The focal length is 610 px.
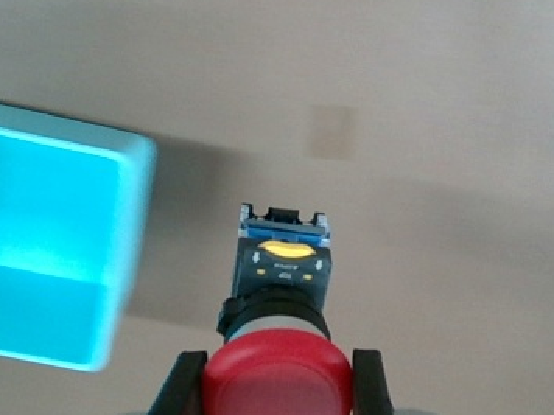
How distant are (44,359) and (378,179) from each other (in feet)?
0.618

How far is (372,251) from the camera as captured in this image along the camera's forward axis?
34.2 cm

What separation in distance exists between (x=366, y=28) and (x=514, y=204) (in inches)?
5.06

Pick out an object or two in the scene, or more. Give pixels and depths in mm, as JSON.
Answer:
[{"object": "red button", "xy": [276, 397], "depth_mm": 143}]

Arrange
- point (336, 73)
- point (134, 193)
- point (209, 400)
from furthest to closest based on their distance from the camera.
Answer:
point (336, 73), point (134, 193), point (209, 400)

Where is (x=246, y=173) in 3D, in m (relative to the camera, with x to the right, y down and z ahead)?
(-0.016, -0.019, 0.332)

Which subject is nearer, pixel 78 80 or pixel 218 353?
pixel 218 353

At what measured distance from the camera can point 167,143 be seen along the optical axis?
328 millimetres

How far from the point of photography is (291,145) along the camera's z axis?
0.326m

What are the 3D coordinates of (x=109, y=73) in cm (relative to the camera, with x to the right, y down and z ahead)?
(-8.8, -7.1, 31.8)

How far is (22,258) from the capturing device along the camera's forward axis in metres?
0.353

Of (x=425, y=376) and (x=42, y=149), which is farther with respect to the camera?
(x=425, y=376)

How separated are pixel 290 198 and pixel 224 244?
4.6 centimetres

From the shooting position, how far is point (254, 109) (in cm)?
32.1

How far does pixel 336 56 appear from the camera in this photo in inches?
12.21

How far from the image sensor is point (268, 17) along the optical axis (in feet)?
1.002

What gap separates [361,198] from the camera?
13.12 inches

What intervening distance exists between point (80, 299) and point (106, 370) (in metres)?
0.056
